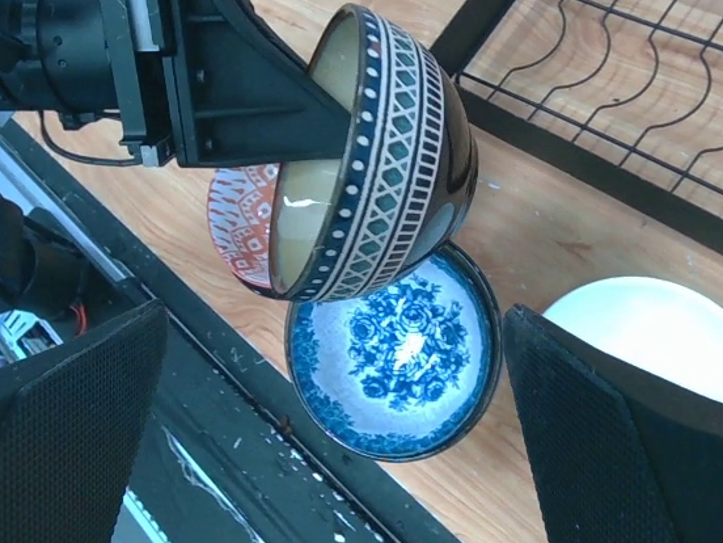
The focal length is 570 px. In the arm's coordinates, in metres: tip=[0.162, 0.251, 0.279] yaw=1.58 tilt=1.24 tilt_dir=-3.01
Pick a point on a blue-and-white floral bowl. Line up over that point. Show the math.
Blue-and-white floral bowl: pixel (393, 356)
Spot straight below the gripper: (464, 384)
Error right in the picture: about -0.049 m
Error up in the picture: about 0.021 m
Picture right, in the arm's axes = (cos(yaw), sin(yaw)) = (cos(1.58), sin(1.58)) = (-0.009, 1.000)
Picture up, in the arm's axes = (-sin(yaw), cos(yaw)) = (-1.000, -0.009)
Move = error right * picture right + error up * picture up = -0.049 * (-0.009, 1.000) + 0.021 * (-1.000, -0.009) = (-0.021, -0.049) m
New position = tip + move = (0.162, 0.251) + (-0.021, -0.049) = (0.141, 0.202) m
Distance to move = sqrt((-0.021)^2 + (-0.049)^2) = 0.053 m
Lined up already (within 0.02 m)? 0.053 >= 0.02, so no
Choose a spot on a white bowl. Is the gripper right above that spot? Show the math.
White bowl: pixel (664, 342)
Spot straight below the gripper: (464, 384)
Error right in the picture: about 0.105 m
Error up in the picture: about 0.019 m
Picture right, in the arm's axes = (cos(yaw), sin(yaw)) = (cos(1.58), sin(1.58)) = (-0.009, 1.000)
Picture up, in the arm's axes = (-sin(yaw), cos(yaw)) = (-1.000, -0.009)
Move = error right * picture right + error up * picture up = 0.105 * (-0.009, 1.000) + 0.019 * (-1.000, -0.009) = (-0.020, 0.105) m
New position = tip + move = (0.162, 0.251) + (-0.020, 0.105) = (0.142, 0.356) m
Distance to move = sqrt((-0.020)^2 + 0.105^2) = 0.107 m
Lined up (within 0.02 m)? 0.107 >= 0.02, so no
